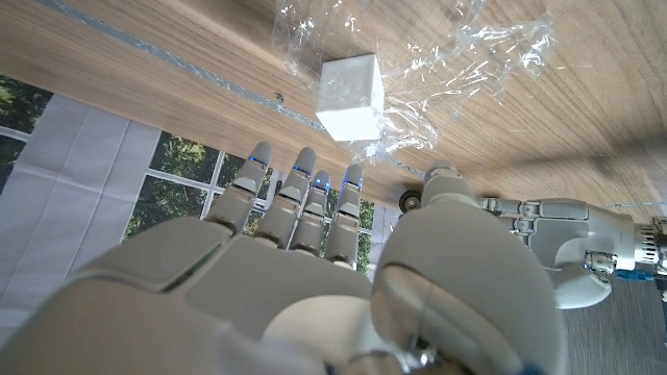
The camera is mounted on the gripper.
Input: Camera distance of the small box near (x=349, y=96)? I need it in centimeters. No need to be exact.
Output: 21 cm
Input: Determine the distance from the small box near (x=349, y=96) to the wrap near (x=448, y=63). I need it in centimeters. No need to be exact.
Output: 9 cm
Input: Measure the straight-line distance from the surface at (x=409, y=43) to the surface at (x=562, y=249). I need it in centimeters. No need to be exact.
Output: 33 cm
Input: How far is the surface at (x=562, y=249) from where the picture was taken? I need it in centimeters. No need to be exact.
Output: 31 cm
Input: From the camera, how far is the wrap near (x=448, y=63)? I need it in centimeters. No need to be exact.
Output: 21 cm
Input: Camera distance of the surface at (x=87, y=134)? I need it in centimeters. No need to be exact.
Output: 41 cm
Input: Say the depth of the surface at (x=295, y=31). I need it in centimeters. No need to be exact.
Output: 20 cm
